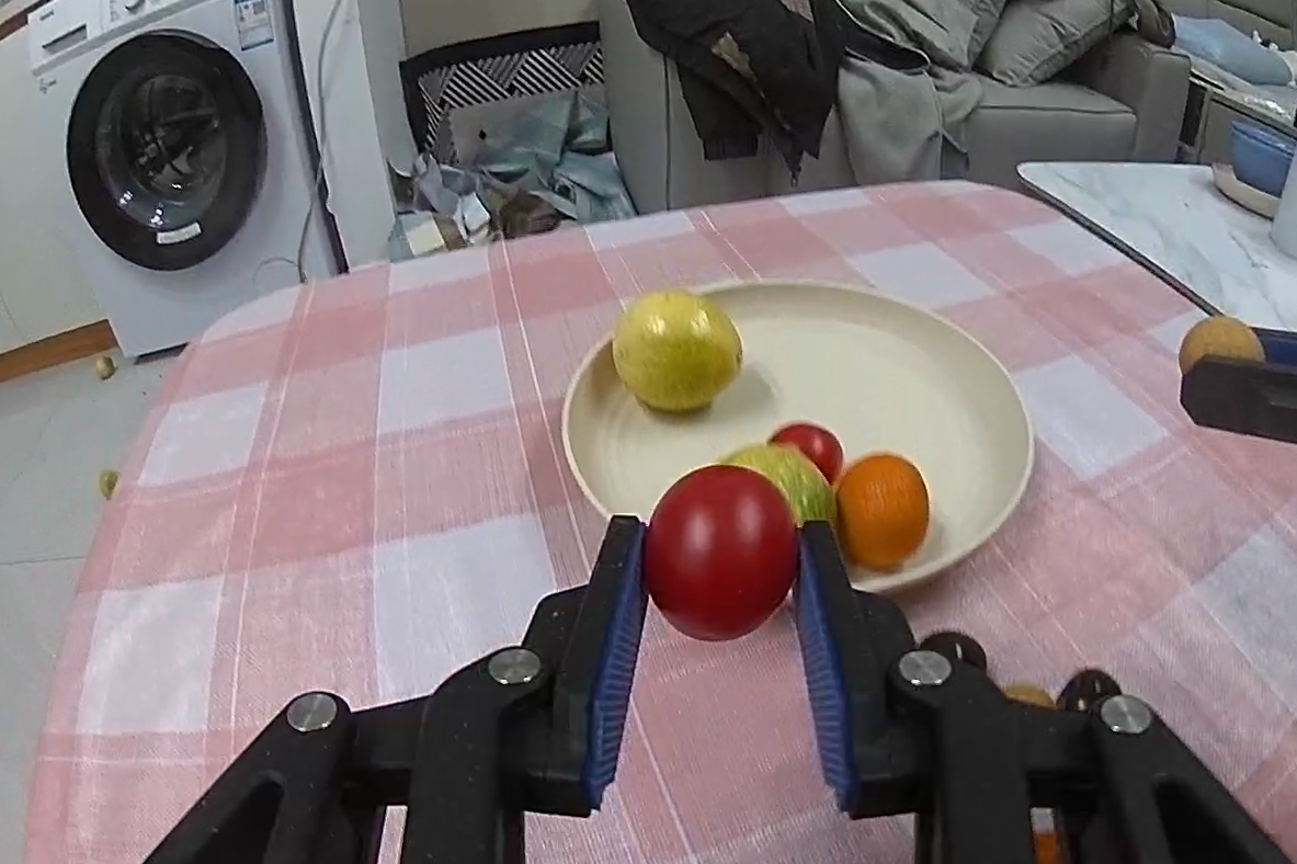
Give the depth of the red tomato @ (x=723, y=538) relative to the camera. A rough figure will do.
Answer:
The red tomato @ (x=723, y=538) sits 4 inches from the camera.
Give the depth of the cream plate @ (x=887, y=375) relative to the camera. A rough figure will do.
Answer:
The cream plate @ (x=887, y=375) sits 13 inches from the camera.
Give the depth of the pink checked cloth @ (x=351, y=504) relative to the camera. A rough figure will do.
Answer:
The pink checked cloth @ (x=351, y=504) sits 10 inches from the camera.
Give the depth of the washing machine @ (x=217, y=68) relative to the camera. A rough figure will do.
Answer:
The washing machine @ (x=217, y=68) sits 34 inches from the camera.
